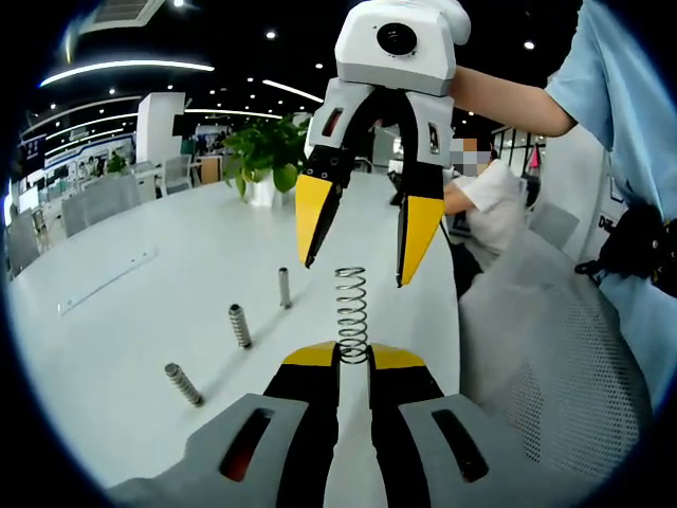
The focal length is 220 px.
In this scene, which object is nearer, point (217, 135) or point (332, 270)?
point (332, 270)

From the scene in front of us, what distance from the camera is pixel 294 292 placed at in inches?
12.41

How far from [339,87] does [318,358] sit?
159mm

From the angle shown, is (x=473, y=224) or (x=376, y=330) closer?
(x=376, y=330)

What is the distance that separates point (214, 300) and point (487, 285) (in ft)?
1.296

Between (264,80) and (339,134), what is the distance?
5941 millimetres

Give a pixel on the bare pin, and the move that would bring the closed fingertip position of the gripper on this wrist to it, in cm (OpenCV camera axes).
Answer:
(284, 287), offset (-8.2, -0.9, 15.3)

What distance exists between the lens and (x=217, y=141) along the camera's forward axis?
4.775 metres

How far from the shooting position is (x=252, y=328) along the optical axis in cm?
24.0

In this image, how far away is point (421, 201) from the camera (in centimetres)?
10.8

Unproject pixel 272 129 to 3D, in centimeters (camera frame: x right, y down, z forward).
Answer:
(-22.0, -34.8, 57.0)

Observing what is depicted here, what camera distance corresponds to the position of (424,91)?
0.114 m

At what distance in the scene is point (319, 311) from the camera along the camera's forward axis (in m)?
0.284

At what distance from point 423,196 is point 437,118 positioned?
0.186 feet

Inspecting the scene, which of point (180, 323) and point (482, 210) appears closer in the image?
point (180, 323)

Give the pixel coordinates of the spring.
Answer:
(351, 315)

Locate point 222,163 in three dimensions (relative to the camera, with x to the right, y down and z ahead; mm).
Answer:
(-2457, -1666, 3720)

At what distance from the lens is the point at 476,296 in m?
0.289

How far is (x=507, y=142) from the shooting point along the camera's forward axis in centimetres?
350.2
